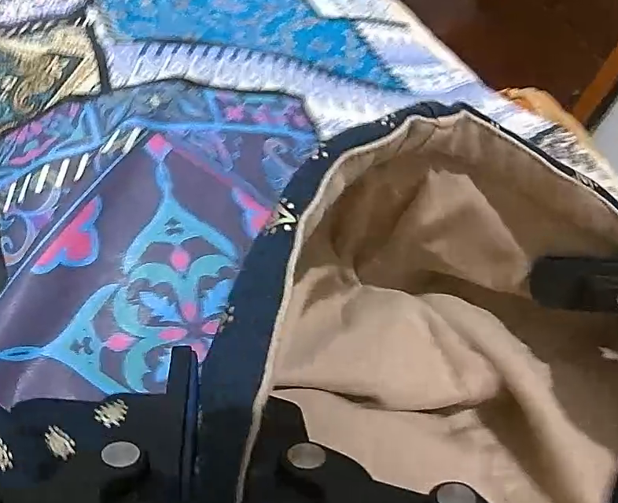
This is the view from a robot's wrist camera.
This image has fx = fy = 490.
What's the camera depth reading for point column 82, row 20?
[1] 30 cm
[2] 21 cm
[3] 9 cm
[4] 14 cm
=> 1
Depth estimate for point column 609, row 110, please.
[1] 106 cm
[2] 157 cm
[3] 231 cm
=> 1
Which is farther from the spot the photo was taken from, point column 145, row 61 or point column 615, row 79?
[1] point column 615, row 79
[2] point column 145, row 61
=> 1
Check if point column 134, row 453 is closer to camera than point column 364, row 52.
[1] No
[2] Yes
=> 2
